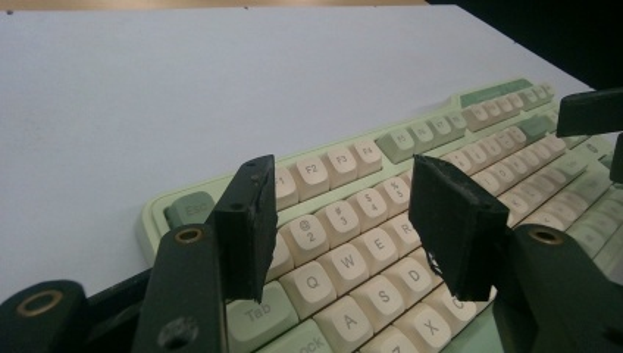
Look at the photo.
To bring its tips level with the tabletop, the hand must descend 6.8 cm.
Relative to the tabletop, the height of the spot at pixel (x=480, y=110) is 3.9 cm.
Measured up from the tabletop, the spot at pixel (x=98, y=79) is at 0.0 cm.
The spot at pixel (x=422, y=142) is 3.7 cm above the tabletop.
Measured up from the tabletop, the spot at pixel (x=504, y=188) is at 2.8 cm.
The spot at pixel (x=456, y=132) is 3.4 cm above the tabletop.
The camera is 14.8 cm above the tabletop.
